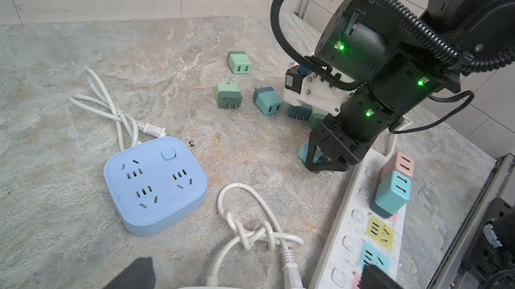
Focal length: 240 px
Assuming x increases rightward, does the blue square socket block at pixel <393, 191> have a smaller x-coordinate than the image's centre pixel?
No.
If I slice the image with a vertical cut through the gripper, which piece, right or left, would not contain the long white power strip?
Left.
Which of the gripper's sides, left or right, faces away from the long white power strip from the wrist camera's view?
Left.
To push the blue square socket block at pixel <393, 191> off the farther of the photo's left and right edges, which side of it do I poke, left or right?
Right.
